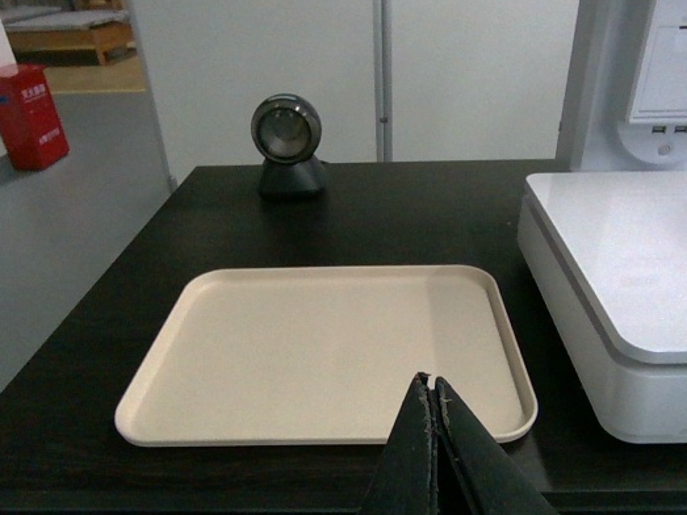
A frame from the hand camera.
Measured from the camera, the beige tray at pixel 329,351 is 0.452m away.
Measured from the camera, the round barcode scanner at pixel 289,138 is 0.710m away.
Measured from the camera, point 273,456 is 0.366m away.
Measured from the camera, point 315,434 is 0.375m away.
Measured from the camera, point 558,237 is 0.421m away.
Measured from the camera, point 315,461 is 0.358m away.
